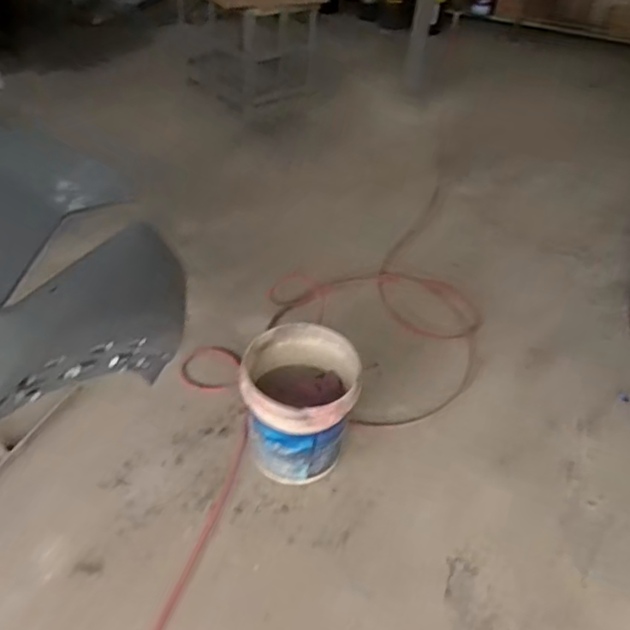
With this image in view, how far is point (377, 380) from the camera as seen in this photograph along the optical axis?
194.7 centimetres

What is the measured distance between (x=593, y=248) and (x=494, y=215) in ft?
1.410

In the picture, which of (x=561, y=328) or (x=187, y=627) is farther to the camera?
(x=561, y=328)

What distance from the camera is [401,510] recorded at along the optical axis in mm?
1602

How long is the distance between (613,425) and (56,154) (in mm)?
1900

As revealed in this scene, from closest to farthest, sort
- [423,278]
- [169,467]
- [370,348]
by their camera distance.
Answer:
[169,467]
[370,348]
[423,278]

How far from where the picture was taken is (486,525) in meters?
1.569

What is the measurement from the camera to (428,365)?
2.001 meters

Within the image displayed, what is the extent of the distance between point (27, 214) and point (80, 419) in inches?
35.53

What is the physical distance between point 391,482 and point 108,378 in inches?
36.41

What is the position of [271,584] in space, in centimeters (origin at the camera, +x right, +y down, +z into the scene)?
(-10.7, 66.5, 143.5)

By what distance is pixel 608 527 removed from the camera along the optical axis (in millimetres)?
1575

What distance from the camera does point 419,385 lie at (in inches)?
76.22

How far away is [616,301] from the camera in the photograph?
215.5 centimetres

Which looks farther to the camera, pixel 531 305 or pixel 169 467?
pixel 531 305

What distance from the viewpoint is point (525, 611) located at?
1.409 meters

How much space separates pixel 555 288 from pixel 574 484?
0.828m

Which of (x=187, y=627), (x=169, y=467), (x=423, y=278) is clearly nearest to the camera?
(x=187, y=627)

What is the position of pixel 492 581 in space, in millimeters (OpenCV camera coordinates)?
(448, 672, 1465)

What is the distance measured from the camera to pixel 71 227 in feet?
3.676

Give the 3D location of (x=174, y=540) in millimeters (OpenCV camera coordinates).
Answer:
(-376, 602, 1551)

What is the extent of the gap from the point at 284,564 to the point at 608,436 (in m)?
1.051

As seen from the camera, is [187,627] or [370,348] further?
[370,348]
